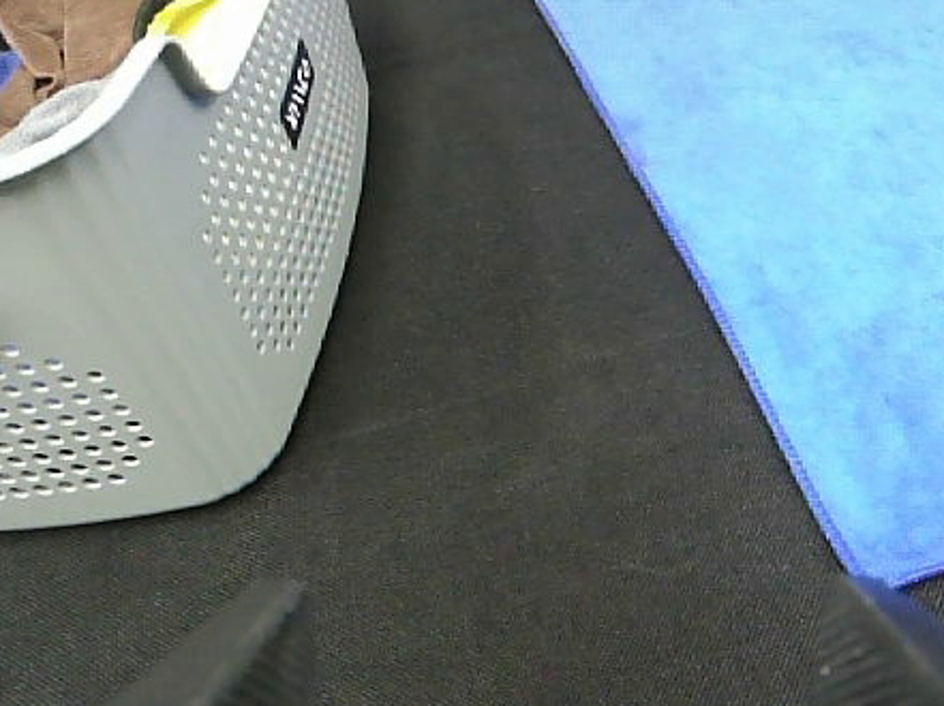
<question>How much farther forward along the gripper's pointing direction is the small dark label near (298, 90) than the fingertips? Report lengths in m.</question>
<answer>0.390 meters</answer>
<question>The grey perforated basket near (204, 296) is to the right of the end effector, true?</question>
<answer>nope</answer>
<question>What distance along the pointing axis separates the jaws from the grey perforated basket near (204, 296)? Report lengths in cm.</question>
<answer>27.0 centimeters</answer>
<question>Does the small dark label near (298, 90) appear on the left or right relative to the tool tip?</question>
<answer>left</answer>
